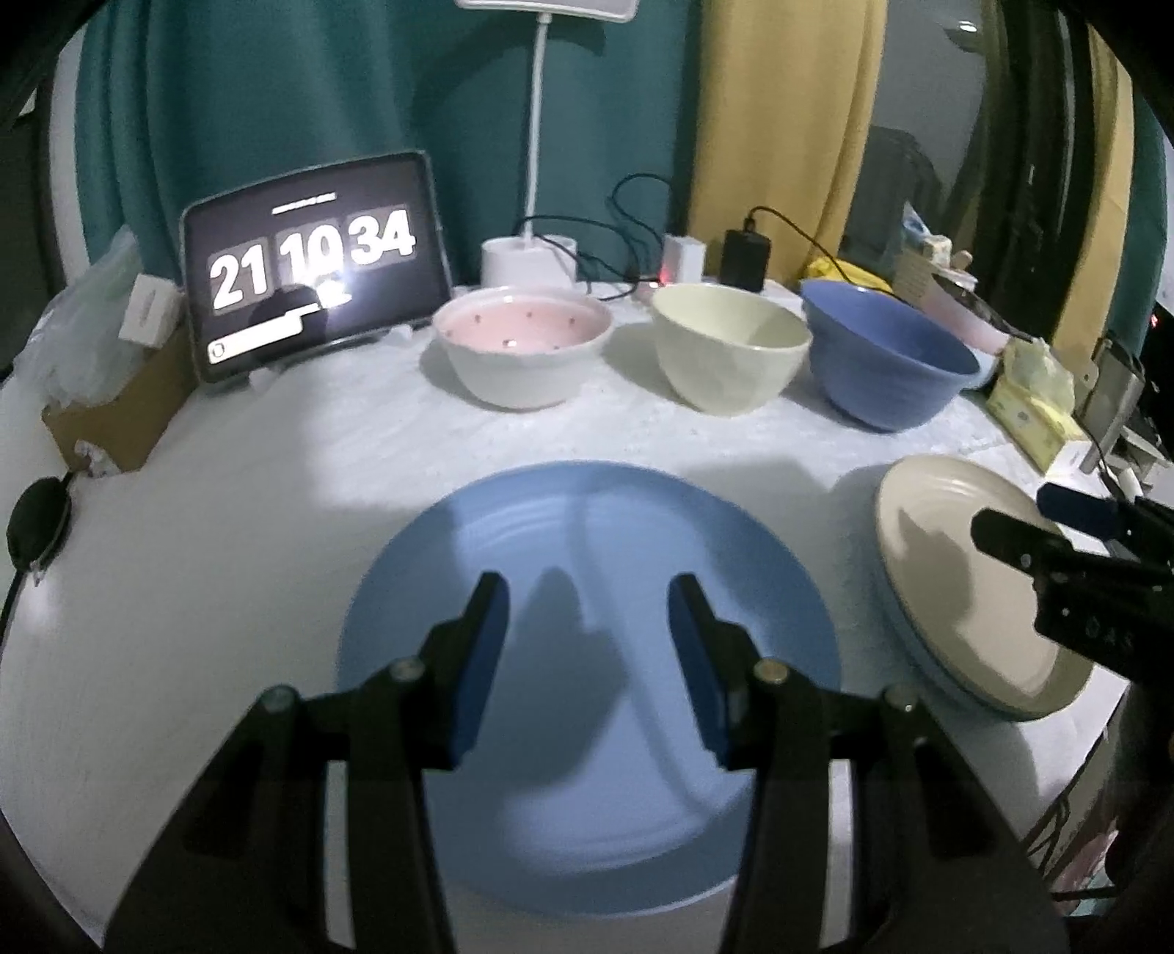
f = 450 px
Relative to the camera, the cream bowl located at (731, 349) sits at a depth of 25.1 centimetres.
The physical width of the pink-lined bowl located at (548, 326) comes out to 9.4 centimetres.
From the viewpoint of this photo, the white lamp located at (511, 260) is 36.6 centimetres away.
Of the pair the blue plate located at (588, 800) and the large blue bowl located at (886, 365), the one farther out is the large blue bowl.
